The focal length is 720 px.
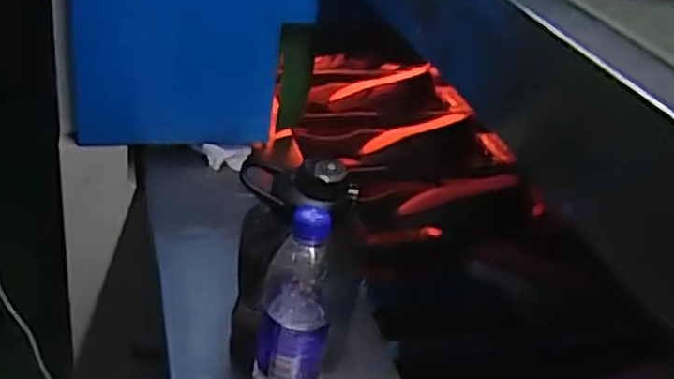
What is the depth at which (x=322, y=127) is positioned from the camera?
1369 mm

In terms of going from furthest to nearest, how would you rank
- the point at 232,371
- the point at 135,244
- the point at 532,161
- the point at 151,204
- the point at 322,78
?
the point at 322,78 → the point at 135,244 → the point at 151,204 → the point at 232,371 → the point at 532,161

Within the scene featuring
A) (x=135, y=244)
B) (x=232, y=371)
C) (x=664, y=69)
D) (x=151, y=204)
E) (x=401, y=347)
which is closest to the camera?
(x=664, y=69)

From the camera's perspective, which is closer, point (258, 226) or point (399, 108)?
point (258, 226)

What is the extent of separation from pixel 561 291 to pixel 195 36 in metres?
0.776

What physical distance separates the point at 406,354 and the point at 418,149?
1.461ft

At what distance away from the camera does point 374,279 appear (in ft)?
3.266

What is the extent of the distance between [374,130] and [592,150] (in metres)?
0.751

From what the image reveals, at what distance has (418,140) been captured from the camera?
1.246m

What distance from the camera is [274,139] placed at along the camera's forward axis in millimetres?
1170

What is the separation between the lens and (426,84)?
1434 mm

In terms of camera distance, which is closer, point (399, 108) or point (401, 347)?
point (401, 347)

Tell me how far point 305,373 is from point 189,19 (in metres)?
0.811

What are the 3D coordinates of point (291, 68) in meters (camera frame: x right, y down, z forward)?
(-0.077, -0.194, 1.152)

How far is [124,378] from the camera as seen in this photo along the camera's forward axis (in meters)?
1.309

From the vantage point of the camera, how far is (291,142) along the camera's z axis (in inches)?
47.61

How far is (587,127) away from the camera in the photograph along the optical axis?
0.583 meters

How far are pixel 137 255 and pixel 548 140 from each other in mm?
770

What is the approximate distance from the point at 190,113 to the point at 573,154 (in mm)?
977

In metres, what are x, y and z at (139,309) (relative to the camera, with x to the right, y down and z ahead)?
(-0.351, 0.211, 1.251)

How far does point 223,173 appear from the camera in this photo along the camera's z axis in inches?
42.19

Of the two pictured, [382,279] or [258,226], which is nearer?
[258,226]

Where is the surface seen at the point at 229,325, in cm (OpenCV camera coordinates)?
(-12.4, 15.3, 81.1)
